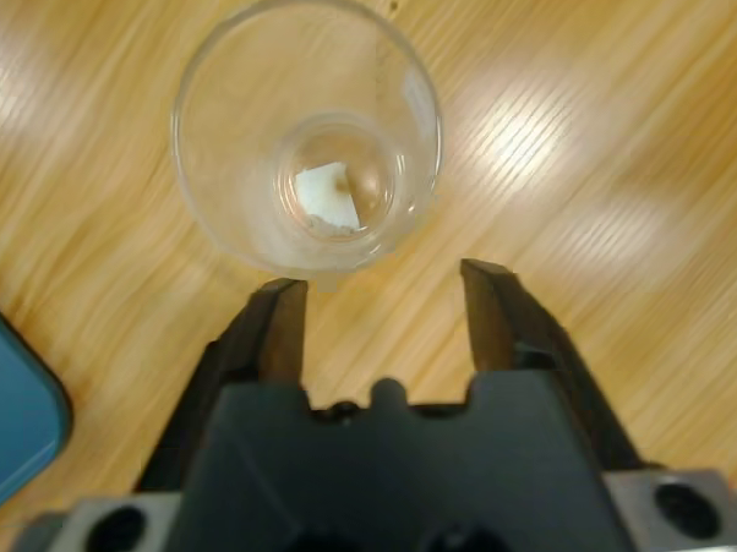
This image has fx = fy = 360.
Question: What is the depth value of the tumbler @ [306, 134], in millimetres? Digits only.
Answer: 167

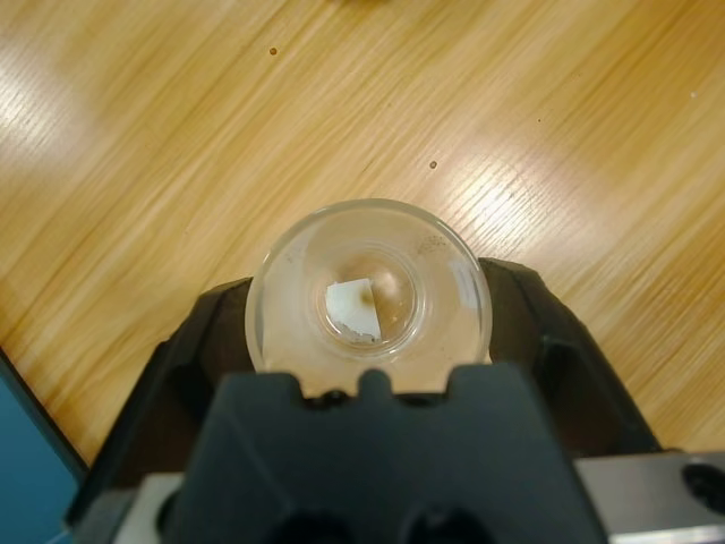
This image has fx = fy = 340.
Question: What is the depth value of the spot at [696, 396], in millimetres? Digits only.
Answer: 190

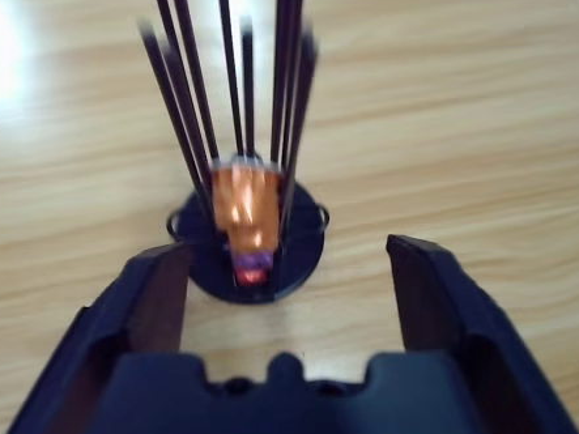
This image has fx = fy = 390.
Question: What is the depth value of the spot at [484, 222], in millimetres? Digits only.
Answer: 317

